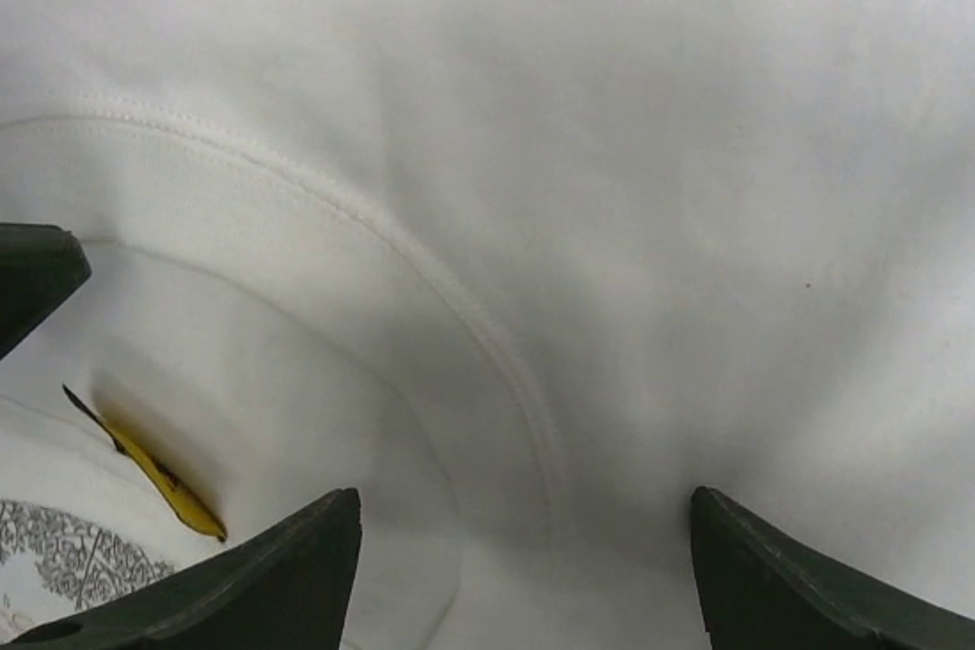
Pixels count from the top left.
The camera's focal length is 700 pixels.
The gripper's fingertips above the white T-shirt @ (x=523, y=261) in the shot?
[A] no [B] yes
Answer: [A] no
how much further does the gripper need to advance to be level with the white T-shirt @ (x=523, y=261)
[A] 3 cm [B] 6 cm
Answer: [A] 3 cm
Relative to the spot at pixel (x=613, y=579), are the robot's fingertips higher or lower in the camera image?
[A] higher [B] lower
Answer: [A] higher
